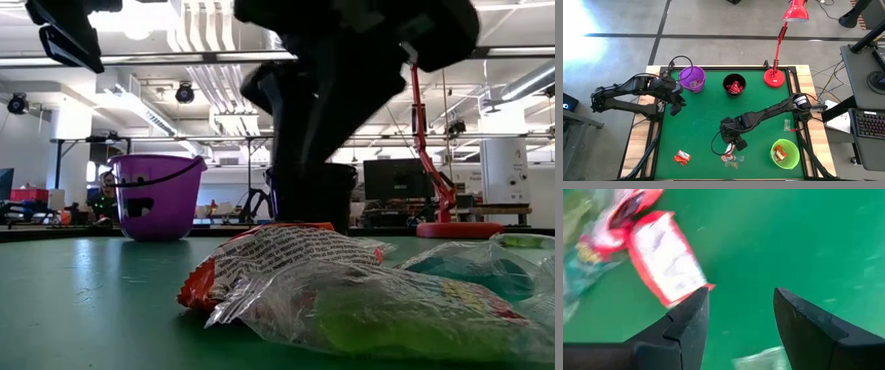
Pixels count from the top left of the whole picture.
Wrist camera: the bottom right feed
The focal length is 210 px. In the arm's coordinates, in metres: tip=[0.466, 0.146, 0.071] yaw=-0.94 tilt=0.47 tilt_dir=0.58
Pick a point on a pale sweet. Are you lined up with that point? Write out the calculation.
Pale sweet: pixel (763, 366)
Going straight down, the gripper lands at: (738, 294)
Error right in the image: about 0.020 m
Error up in the image: about -0.057 m
Image right, in the arm's axes = (cos(yaw), sin(yaw)) = (cos(-0.94), sin(-0.94)) = (0.590, -0.808)
Image up, in the arm's axes = (-sin(yaw), cos(yaw)) = (0.808, 0.590)
Move = error right * image right + error up * image up = 0.020 * (0.590, -0.808) + (-0.057) * (0.808, 0.590) = (-0.034, -0.050) m
New position = tip + move = (0.466, 0.146) + (-0.034, -0.050) = (0.432, 0.096) m
Distance to move = sqrt((-0.034)^2 + (-0.050)^2) = 0.060 m
Lined up (within 0.02 m)? 0.060 >= 0.02, so no
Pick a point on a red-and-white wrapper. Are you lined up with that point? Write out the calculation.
Red-and-white wrapper: pixel (665, 260)
Going straight down, the gripper lands at: (738, 294)
Error right in the image: about -0.053 m
Error up in the image: about 0.024 m
Image right, in the arm's axes = (cos(yaw), sin(yaw)) = (cos(-0.94), sin(-0.94)) = (0.590, -0.808)
Image up, in the arm's axes = (-sin(yaw), cos(yaw)) = (0.808, 0.590)
Move = error right * image right + error up * image up = -0.053 * (0.590, -0.808) + 0.024 * (0.808, 0.590) = (-0.012, 0.057) m
New position = tip + move = (0.466, 0.146) + (-0.012, 0.057) = (0.454, 0.203) m
Distance to move = sqrt((-0.012)^2 + 0.057^2) = 0.058 m
Lined up (within 0.02 m)? 0.058 >= 0.02, so no
